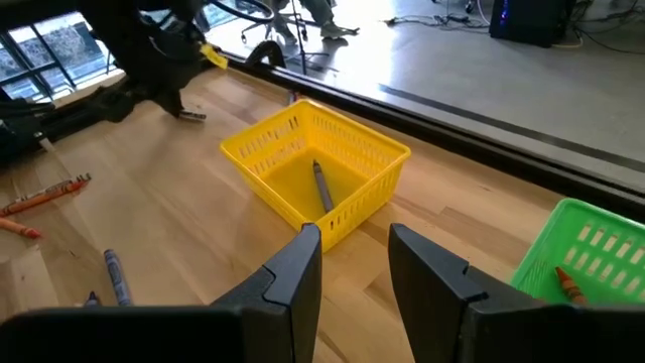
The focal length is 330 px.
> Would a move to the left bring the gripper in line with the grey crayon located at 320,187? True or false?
true
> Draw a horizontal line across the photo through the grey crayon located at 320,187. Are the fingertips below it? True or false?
true
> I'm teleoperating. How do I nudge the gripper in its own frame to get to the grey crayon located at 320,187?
left 0.7 inches / down 2.6 inches / forward 8.2 inches
